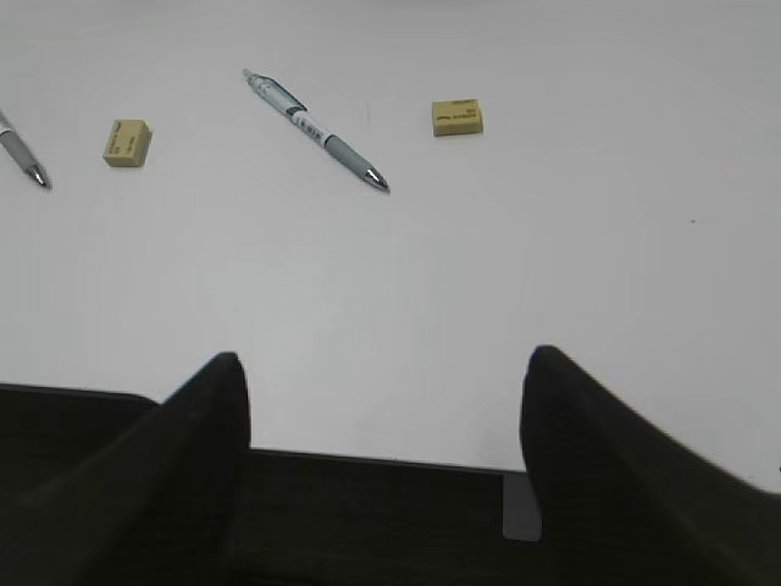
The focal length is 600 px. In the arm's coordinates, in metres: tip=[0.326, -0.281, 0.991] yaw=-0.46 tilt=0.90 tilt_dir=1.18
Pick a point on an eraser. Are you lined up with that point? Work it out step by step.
Eraser: at (459, 116)
Spot straight below the gripper: (428, 555)
Gap right in the picture ≈ 0.039 m
Gap up in the picture ≈ 0.244 m
Picture right, in the arm's axes = (cos(yaw), sin(yaw)) = (cos(-0.46), sin(-0.46)) = (0.896, -0.444)
Picture up, in the arm's axes = (-sin(yaw), cos(yaw)) = (0.444, 0.896)
Move = gap right × picture right + gap up × picture up = 0.039 × (0.896, -0.444) + 0.244 × (0.444, 0.896) = (0.143, 0.201) m
Target = tip + move = (0.326, -0.281) + (0.143, 0.201) = (0.469, -0.080) m
Length of the move = √(0.143² + 0.201²) = 0.247 m
Lined up (within 0.02 m)? 0.247 ≥ 0.02, so no
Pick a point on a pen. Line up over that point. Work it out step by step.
Pen: at (266, 88)
Spot straight below the gripper: (428, 555)
Gap right in the picture ≈ -0.095 m
Gap up in the picture ≈ 0.280 m
Picture right, in the arm's axes = (cos(yaw), sin(yaw)) = (cos(-0.46), sin(-0.46)) = (0.896, -0.444)
Picture up, in the arm's axes = (-sin(yaw), cos(yaw)) = (0.444, 0.896)
Move = gap right × picture right + gap up × picture up = -0.095 × (0.896, -0.444) + 0.280 × (0.444, 0.896) = (0.039, 0.293) m
Target = tip + move = (0.326, -0.281) + (0.039, 0.293) = (0.365, 0.012) m
Length of the move = √(0.039² + 0.293²) = 0.296 m
Already lined up (within 0.02 m)? 0.296 ≥ 0.02, so no
